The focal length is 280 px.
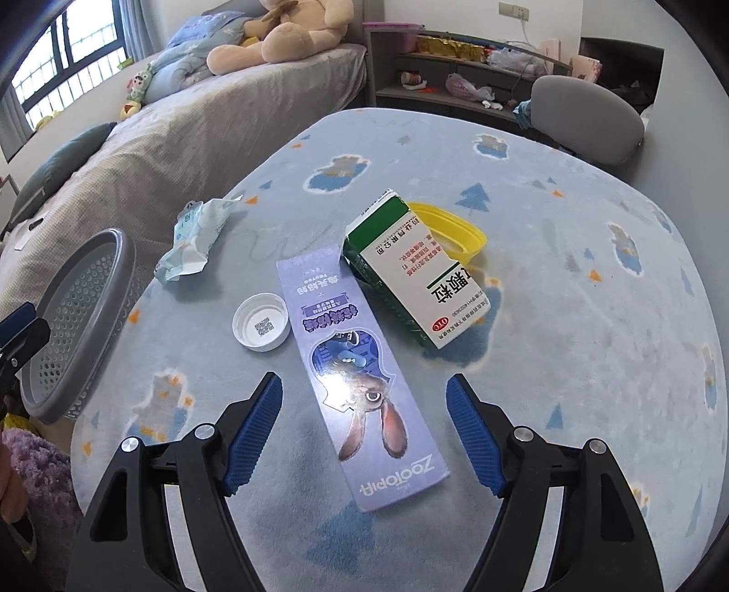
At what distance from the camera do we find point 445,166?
0.285m

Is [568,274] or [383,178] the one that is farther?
[383,178]

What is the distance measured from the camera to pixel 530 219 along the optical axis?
0.233 m

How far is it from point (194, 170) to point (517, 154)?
714 millimetres

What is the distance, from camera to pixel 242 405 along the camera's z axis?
3.48 inches

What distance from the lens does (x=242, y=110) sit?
61.3cm

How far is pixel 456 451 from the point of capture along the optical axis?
13.3 cm

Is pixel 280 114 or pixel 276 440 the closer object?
pixel 276 440

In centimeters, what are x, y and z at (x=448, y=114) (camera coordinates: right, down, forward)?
(42.7, -98.3, 115.3)

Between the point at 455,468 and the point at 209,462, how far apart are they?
0.122 meters

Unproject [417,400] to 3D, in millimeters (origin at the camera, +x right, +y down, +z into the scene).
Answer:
(30, 55, 151)

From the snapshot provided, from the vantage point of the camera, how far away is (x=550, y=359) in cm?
15.7

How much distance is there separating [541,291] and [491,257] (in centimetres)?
5.0

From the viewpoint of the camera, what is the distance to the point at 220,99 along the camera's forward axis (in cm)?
53.2

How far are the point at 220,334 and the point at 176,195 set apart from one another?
59.2 cm

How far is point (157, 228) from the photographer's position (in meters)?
0.523

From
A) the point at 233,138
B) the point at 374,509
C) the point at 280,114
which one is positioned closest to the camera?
the point at 374,509
